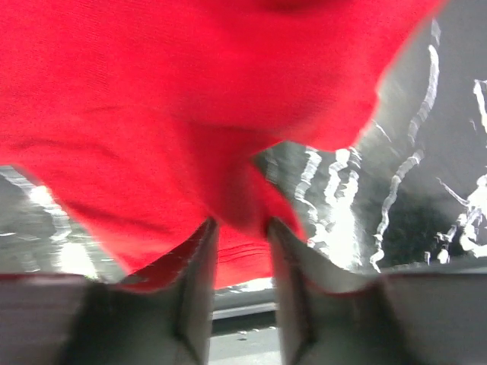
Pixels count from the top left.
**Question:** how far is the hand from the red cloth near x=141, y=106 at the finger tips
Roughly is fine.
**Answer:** 7 centimetres

